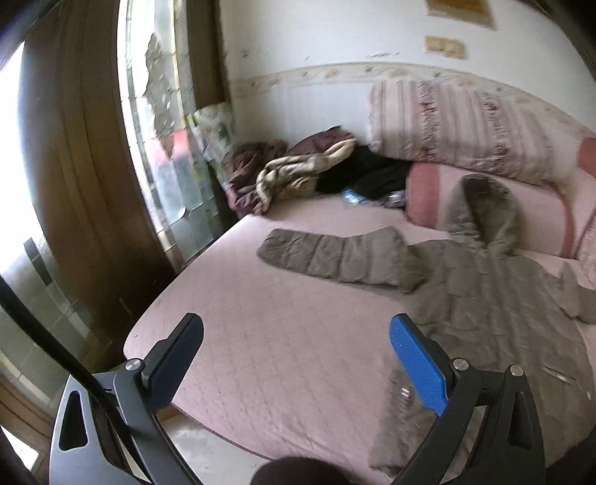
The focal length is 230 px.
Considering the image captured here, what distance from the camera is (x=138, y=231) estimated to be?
27.89 inches

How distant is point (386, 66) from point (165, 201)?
108.7cm

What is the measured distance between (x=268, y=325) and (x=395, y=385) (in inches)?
9.72

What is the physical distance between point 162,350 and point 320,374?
0.981 ft

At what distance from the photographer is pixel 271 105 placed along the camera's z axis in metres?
0.98

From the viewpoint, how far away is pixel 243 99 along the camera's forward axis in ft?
3.32

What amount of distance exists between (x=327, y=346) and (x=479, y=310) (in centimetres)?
31.0

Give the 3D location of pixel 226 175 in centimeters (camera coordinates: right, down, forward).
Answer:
(-31.2, -32.5, 94.8)

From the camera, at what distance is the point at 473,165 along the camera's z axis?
0.58 m

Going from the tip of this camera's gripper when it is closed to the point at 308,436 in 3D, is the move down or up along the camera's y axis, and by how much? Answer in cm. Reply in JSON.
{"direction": "down", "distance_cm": 21.9}

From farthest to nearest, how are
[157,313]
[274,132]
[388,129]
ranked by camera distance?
[274,132]
[388,129]
[157,313]

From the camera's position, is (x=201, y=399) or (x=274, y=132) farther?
(x=274, y=132)

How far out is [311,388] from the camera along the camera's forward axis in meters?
0.29

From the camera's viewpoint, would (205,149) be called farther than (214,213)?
No

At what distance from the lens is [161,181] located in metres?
0.78

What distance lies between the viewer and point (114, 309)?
2.073 ft

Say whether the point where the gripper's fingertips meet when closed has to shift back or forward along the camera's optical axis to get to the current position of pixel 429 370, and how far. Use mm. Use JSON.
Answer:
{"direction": "back", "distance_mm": 64}

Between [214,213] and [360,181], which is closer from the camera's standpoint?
[360,181]

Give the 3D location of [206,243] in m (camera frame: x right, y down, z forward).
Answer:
(-0.444, -0.029, 1.074)

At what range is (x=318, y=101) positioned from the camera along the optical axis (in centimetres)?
88.8

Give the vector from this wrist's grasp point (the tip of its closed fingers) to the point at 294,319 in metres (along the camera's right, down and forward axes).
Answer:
(-0.004, 0.097, 0.283)

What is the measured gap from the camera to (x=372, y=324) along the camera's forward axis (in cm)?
38.4

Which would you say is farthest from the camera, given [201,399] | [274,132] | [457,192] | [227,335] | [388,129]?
[274,132]

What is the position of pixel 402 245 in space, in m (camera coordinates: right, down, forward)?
(0.235, -0.008, 0.467)

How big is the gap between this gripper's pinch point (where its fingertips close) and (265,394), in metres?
0.25

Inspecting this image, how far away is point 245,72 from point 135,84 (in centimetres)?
60.9

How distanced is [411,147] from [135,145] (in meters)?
0.99
